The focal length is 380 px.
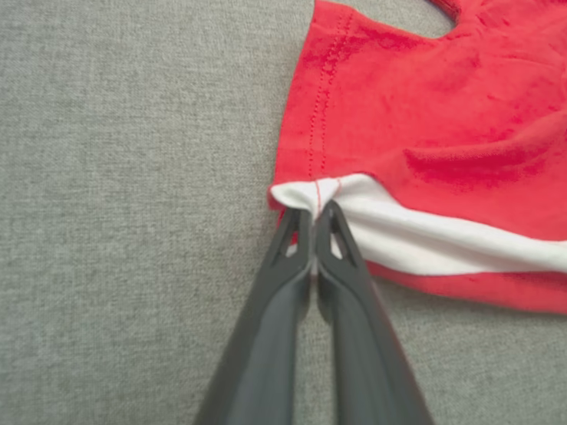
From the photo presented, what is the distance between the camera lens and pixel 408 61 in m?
0.170

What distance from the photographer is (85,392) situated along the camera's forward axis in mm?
100

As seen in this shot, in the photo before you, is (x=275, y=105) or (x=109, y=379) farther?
(x=275, y=105)

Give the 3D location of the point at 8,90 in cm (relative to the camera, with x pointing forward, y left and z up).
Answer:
(12.4, 9.2, 4.1)

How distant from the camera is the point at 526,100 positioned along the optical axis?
0.576ft

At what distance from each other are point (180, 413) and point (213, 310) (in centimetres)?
2.8

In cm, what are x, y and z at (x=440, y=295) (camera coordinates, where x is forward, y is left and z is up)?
(13.2, -5.6, -3.0)

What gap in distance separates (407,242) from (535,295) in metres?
0.063

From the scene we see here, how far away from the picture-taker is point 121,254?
113 millimetres

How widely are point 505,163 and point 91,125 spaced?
0.537 feet

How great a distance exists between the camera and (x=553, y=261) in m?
0.134

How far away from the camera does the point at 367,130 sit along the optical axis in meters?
0.152

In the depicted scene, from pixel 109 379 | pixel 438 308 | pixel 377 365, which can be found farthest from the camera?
pixel 438 308

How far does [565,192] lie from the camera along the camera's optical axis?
0.536 feet

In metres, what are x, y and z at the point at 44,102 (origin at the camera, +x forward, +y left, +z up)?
(0.125, 0.080, 0.037)

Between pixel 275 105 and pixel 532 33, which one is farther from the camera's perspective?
pixel 532 33

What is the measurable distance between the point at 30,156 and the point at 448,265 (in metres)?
0.142

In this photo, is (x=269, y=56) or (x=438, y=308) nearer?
(x=438, y=308)

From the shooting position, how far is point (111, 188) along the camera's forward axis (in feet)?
0.391

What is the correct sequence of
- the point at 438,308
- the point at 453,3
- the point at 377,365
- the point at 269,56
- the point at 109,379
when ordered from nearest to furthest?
the point at 377,365
the point at 109,379
the point at 438,308
the point at 269,56
the point at 453,3

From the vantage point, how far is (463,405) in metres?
0.127

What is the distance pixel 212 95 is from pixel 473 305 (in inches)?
4.99

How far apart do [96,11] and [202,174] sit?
0.282ft
